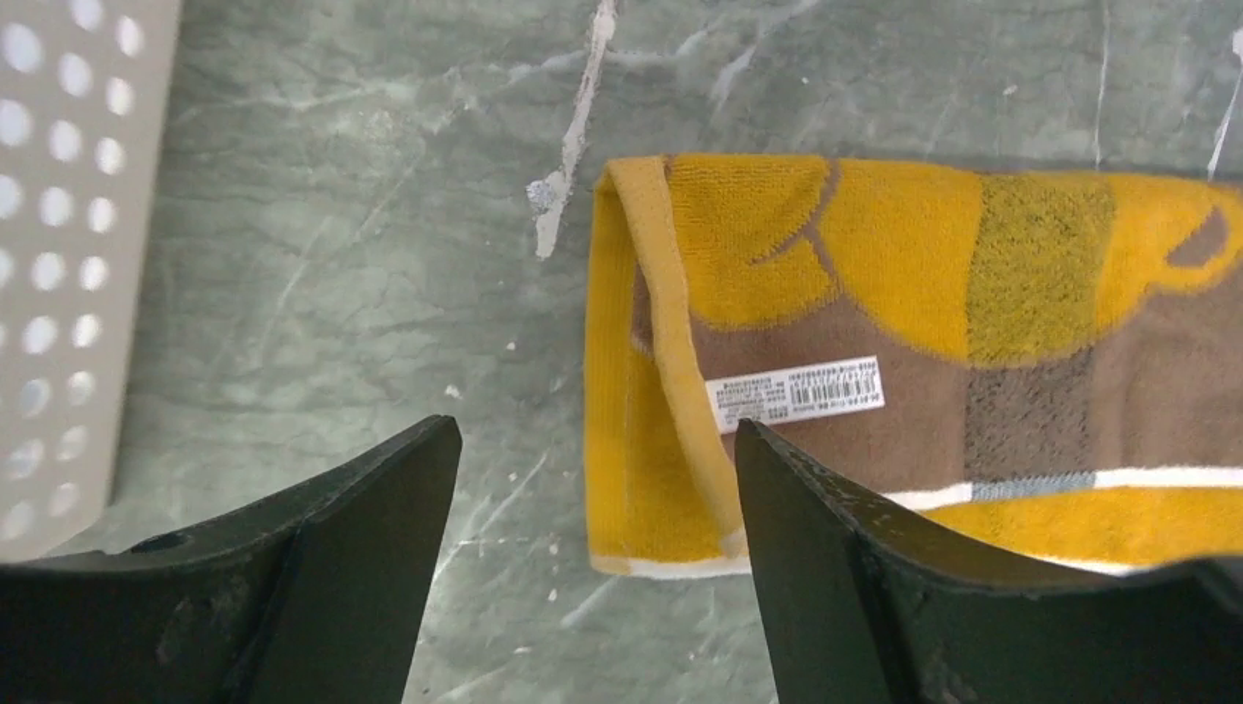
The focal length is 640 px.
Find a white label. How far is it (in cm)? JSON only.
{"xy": [779, 396], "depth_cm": 19.8}
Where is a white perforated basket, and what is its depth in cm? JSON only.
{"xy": [84, 47], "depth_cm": 14.0}
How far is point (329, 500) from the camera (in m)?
0.092
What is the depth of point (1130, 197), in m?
0.206
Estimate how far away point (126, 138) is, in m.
0.161
